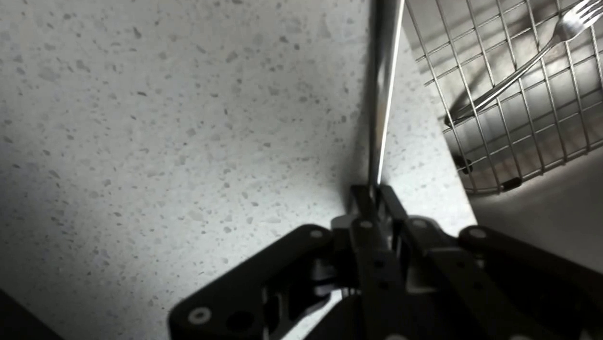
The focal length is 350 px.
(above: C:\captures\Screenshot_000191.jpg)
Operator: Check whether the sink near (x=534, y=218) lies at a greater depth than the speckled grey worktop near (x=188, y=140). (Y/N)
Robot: Y
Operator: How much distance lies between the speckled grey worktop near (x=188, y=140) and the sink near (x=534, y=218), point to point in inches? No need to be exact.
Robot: ~16 in
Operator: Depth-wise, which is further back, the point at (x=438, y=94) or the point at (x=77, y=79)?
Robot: The point at (x=438, y=94)
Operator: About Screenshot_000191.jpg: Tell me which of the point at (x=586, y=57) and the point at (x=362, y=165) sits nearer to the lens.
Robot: The point at (x=362, y=165)
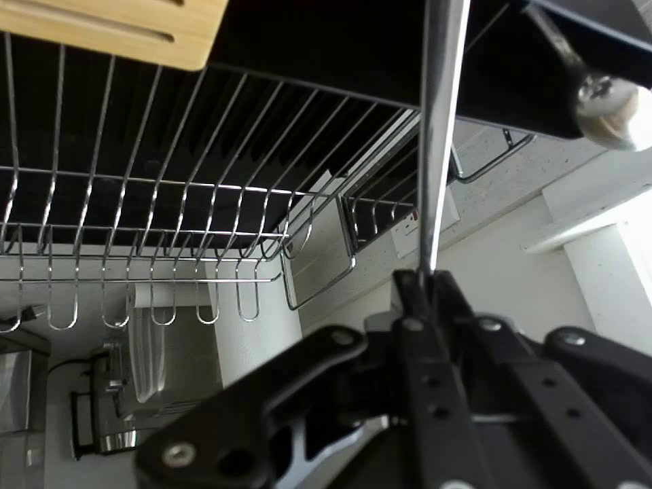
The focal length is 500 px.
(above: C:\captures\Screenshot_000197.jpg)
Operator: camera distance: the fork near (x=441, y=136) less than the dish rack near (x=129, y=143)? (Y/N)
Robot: Y
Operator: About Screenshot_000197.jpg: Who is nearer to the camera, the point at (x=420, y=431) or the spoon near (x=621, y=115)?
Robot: The point at (x=420, y=431)
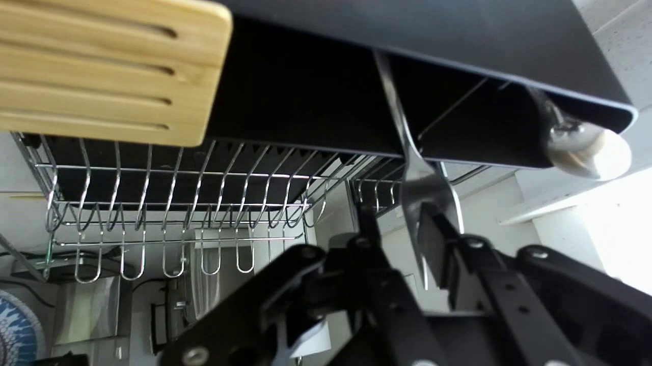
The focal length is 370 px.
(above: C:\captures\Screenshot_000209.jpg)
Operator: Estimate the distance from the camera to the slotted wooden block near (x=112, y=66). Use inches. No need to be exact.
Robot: ~4 in
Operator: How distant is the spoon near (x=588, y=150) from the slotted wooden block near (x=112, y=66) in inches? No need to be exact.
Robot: ~8 in
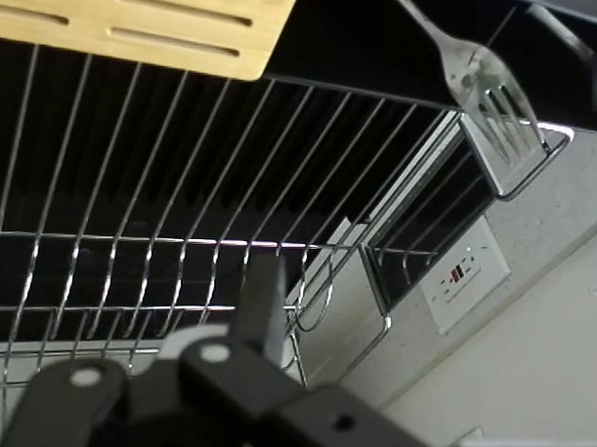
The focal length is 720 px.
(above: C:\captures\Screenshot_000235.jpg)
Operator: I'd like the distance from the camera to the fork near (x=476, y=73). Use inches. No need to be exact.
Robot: ~12 in
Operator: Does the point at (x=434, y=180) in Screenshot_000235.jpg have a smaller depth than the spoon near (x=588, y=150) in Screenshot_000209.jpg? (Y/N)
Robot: N
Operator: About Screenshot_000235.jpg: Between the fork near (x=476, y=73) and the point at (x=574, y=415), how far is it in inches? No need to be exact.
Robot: ~18 in
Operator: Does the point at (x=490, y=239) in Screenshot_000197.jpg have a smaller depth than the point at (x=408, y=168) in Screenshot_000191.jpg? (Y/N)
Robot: N
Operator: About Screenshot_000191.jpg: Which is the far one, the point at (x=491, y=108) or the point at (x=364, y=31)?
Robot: The point at (x=491, y=108)
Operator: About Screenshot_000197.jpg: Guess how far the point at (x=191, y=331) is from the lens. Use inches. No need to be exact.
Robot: ~36 in
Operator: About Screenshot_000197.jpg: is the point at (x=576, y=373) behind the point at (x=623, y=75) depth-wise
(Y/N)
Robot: N
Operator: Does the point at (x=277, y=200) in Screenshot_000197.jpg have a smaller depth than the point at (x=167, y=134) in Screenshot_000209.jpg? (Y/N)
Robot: N
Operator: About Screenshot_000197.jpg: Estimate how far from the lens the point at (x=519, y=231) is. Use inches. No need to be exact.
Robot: ~22 in
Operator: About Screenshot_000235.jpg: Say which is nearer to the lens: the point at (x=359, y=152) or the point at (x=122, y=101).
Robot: The point at (x=122, y=101)
